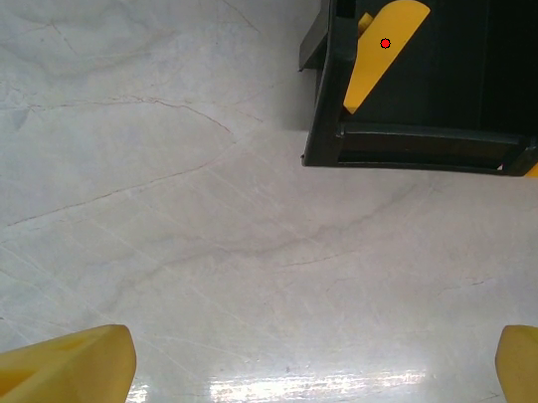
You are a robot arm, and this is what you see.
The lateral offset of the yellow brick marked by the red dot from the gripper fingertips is 34 millimetres to the right.
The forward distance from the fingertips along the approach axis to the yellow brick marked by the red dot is 128 millimetres.
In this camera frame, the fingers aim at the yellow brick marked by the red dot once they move up.
